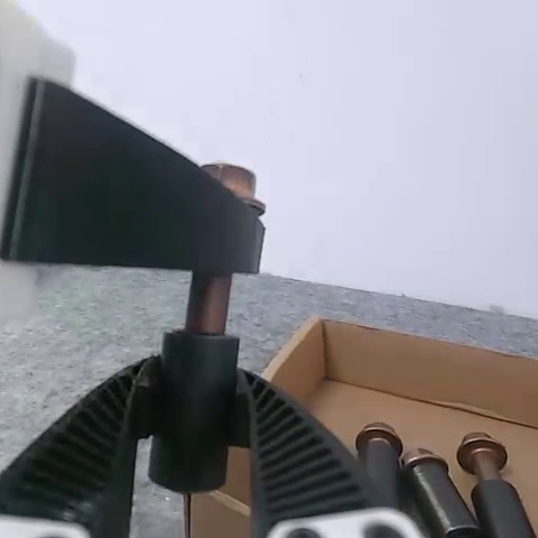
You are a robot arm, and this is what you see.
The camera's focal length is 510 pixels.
<question>What's the depth of the black sleeve located at (192, 432) in this frame?</question>
<answer>The distance from the camera to the black sleeve located at (192, 432) is 4.5 inches.</answer>
<question>Ignore everything else; how wide is the black sleeve located at (192, 432)?</question>
<answer>The black sleeve located at (192, 432) is roughly 0.7 inches across.</answer>
<question>What is the longest measurement of the black sleeve located at (192, 432)?</question>
<answer>Tip to tip, the black sleeve located at (192, 432) measures about 1.4 inches.</answer>
